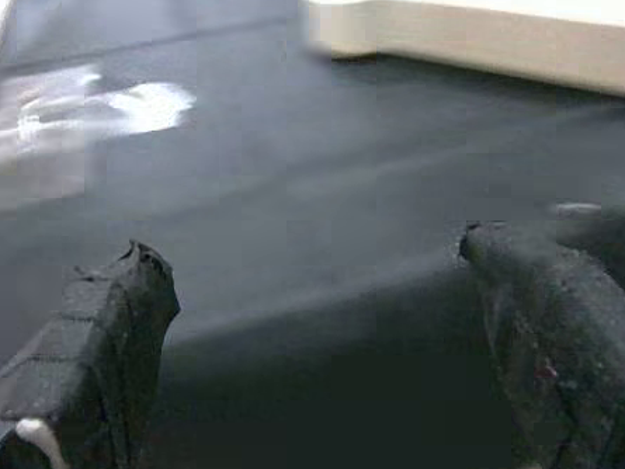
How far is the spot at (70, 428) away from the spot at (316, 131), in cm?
roughly 22.8 centimetres

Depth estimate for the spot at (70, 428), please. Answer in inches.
roughly 2.5 inches

